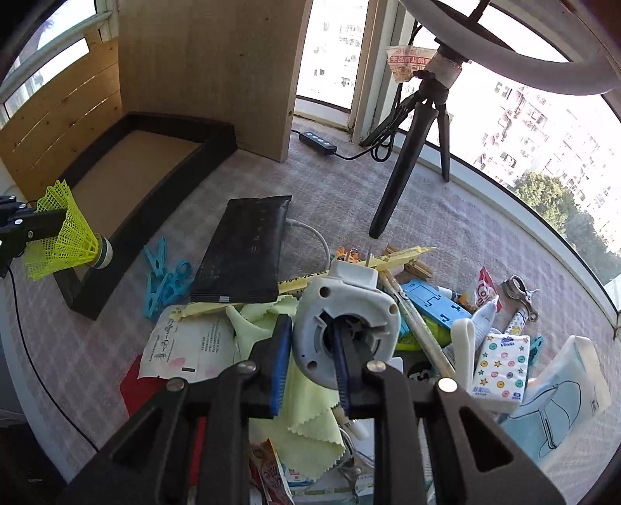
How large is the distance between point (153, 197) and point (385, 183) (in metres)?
0.30

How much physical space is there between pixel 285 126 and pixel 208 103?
0.497ft

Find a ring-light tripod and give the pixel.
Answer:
(404, 163)

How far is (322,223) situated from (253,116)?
0.18 meters

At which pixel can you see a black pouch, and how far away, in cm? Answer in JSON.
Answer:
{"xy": [245, 253], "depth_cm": 20.9}

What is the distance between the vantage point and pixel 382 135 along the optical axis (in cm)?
24.8

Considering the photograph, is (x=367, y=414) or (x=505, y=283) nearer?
(x=367, y=414)

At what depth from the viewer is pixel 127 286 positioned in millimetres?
221

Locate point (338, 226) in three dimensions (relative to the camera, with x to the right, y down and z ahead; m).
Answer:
(0.031, -0.037, 0.273)

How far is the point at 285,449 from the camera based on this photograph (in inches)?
4.70

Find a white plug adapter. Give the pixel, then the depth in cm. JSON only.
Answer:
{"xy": [349, 303], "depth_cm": 11.0}

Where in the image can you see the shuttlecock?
(66, 237)

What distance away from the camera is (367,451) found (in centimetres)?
12.3

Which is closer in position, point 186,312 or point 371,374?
point 371,374

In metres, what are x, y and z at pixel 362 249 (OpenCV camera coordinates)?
(0.056, -0.010, 0.260)

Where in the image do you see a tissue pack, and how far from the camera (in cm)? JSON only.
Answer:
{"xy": [501, 369], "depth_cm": 14.3}

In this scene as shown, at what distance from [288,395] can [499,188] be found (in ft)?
1.46

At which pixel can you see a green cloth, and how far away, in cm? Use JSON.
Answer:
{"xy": [307, 408], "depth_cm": 12.5}

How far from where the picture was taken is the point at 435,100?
0.590 ft

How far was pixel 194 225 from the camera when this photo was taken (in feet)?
0.87

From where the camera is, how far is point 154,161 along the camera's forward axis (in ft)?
1.06

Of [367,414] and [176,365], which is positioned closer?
[367,414]

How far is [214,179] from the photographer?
0.997 feet
